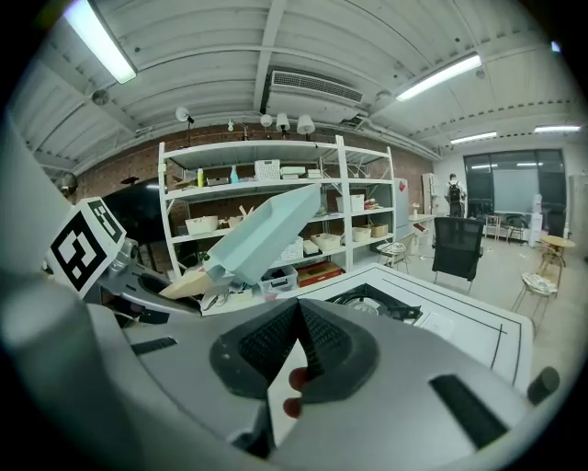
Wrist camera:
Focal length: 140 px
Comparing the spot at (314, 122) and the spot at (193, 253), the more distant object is the spot at (314, 122).
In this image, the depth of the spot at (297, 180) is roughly 1.4m.
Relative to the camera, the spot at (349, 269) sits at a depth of 1.8m.
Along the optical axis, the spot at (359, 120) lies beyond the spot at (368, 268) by 1.3m.
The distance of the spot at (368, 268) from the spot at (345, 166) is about 1.4m.
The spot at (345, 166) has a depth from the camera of 1.6m.
